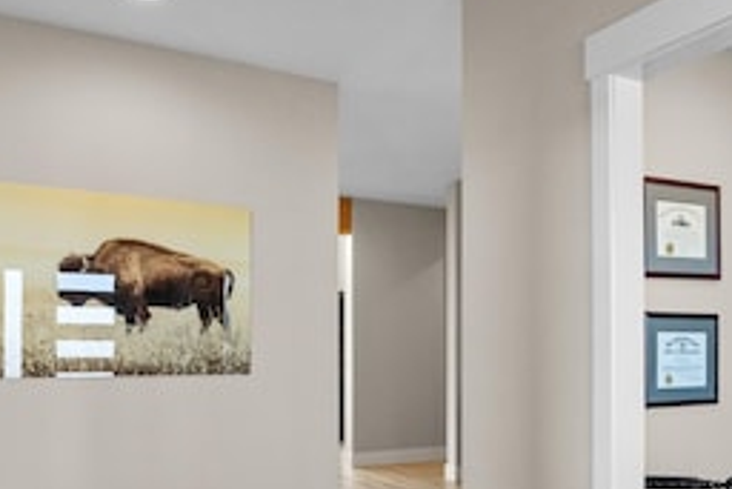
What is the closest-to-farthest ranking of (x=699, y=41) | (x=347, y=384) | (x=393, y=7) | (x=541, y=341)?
1. (x=699, y=41)
2. (x=541, y=341)
3. (x=393, y=7)
4. (x=347, y=384)

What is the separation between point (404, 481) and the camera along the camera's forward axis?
7171 millimetres

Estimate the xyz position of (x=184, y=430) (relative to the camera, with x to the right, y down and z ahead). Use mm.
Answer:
(-895, 969, 4340)

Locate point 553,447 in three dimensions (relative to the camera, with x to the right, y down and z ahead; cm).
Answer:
(67, 72, 278)

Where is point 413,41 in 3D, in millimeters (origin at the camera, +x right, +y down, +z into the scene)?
(273, -994, 4280)

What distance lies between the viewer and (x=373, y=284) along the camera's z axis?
27.9ft

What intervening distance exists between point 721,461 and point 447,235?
5035mm

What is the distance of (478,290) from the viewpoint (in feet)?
10.9

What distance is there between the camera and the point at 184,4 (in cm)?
398

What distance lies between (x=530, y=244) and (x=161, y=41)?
2358 millimetres

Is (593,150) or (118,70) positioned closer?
(593,150)

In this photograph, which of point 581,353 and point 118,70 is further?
point 118,70

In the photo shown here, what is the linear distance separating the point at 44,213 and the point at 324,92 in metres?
1.62

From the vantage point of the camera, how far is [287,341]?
15.2 ft

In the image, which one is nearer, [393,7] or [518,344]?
[518,344]

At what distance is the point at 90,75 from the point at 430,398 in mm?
5296

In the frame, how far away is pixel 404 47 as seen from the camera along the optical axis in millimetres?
4360

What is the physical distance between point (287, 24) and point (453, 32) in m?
0.79

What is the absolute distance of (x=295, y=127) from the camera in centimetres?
481

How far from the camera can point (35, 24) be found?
431 cm

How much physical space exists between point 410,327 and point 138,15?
5071mm

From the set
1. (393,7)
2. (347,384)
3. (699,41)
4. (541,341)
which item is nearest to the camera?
(699,41)

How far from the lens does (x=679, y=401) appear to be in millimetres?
3786
